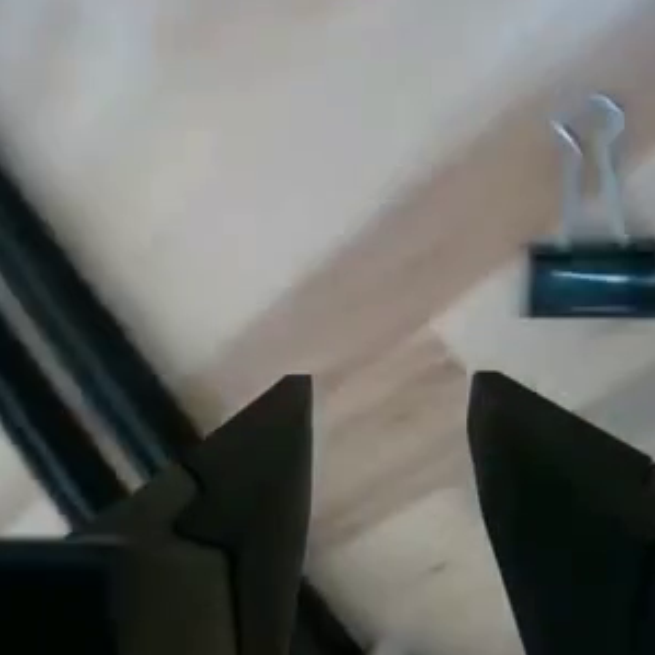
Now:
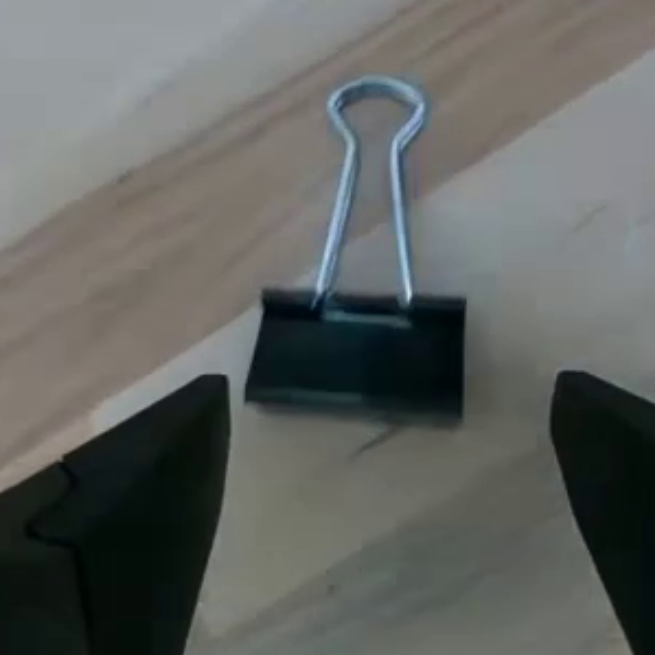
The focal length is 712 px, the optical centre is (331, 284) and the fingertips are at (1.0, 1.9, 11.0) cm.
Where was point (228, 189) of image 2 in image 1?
[497, 182]
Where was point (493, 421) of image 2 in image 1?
out of view
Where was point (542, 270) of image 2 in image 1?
out of view
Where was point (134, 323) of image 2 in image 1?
[446, 267]
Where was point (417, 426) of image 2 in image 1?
[632, 320]
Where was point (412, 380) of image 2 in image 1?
[629, 293]
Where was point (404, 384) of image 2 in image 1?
[623, 297]
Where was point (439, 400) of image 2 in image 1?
[645, 305]
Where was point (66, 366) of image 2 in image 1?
[405, 294]
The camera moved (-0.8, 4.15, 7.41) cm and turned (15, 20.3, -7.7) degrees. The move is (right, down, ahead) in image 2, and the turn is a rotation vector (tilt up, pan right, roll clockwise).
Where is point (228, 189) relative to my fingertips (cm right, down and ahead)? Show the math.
Same point in image 1: (497, 182)
Lens distortion: small
Without the rotation = (497, 182) rotated by (-15, -20.3, 7.7) degrees = (240, 377)
Disparity in y = 377 - 189 = 188 px
Pixels from centre = 377 - 284 = 93 px
Depth = (focal length * move down - pixels from centre * move ahead) / disparity = (712 * 4.15 - 93 * 7.41) / 188 = (2954.8 - 689.13) / 188 = 2265.67 / 188 = 12.1 cm
Right of the camera = (x - centre x) * depth / focal length = (228 - 331) * 12.1 / 712 = -1.8 cm
Down from the camera = (y - centre y) * depth / focal length = (189 - 284) * 12.1 / 712 = -1.6 cm
Offset = (right, down, depth) - fingertips = (-1.8, -1.6, 12.1) - (1.0, 1.9, 11.0) = (-2.8, -3.5, 1.1) cm
If I closed now, would that point be between the fingertips? no
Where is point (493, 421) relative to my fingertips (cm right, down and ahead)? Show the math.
Same point in image 1: out of view, so can't triangulate
Depth ~ 11.4 cm
Right of the camera = (x - centre x) * depth / focal length = (493 - 331) * 11.4 / 712 = 2.6 cm
Down from the camera = (y - centre y) * depth / focal length = (421 - 284) * 11.4 / 712 = 2.2 cm
Offset = (right, down, depth) - fingertips = (2.6, 2.2, 11.4) - (1.0, 1.9, 11.0) = (1.6, 0.3, 0.4) cm
If I closed now, would that point be between the fingertips? yes
